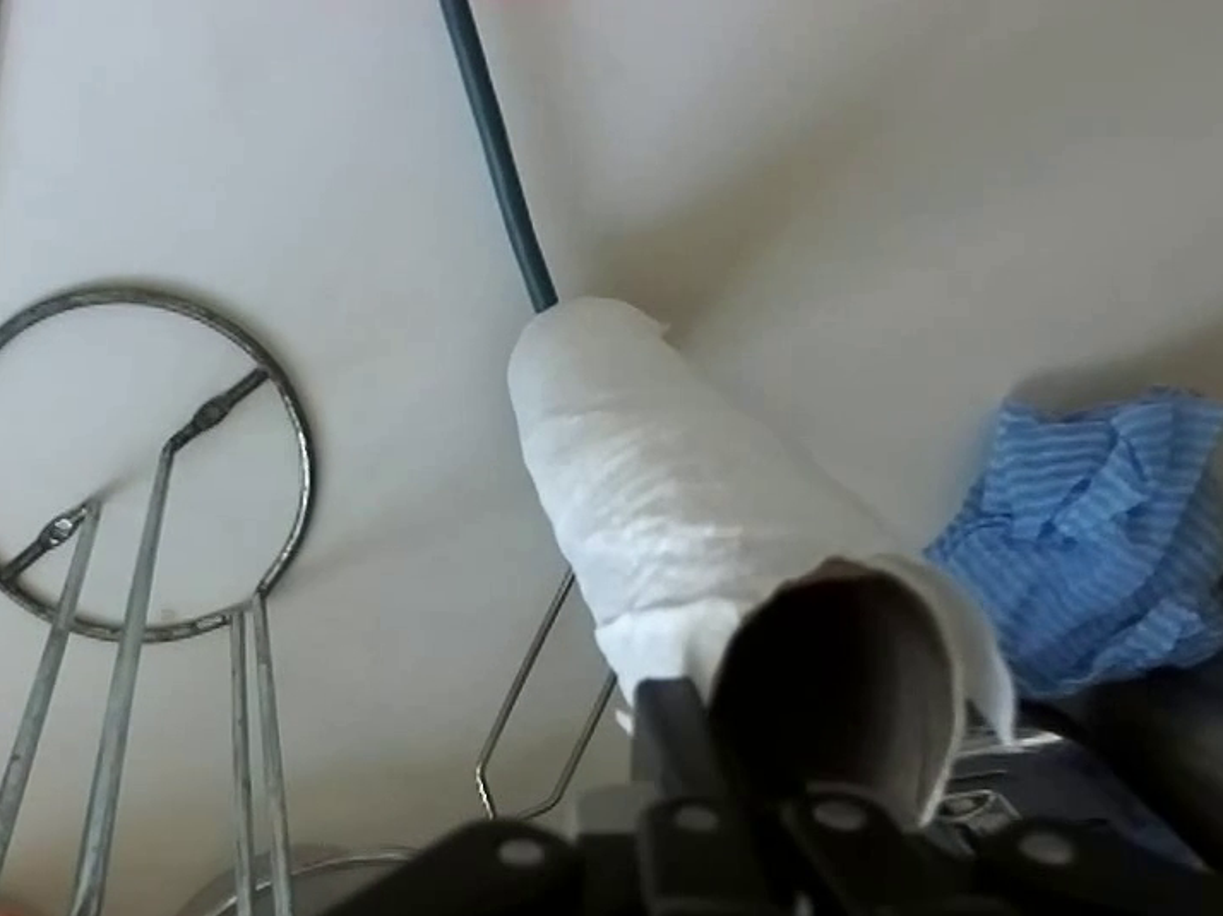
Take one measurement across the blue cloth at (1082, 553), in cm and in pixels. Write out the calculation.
Physical size ≈ 10.2 cm
Edge pixels: (1070, 416), (1094, 682)
Size in the image = √((1094 - 1070)² + (682 - 416)²) = 267 px
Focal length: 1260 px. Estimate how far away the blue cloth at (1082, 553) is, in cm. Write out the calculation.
Distance from the camera = focal length × physical size / size in the image = 1260 × 10.2 / 267 = 48.1 cm
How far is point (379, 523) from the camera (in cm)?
45.1
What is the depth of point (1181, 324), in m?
0.475
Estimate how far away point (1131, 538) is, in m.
0.449
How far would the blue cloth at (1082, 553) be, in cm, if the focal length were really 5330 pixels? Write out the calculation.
Distance from the camera = focal length × physical size / size in the image = 5330 × 10.2 / 267 = 203.6 cm
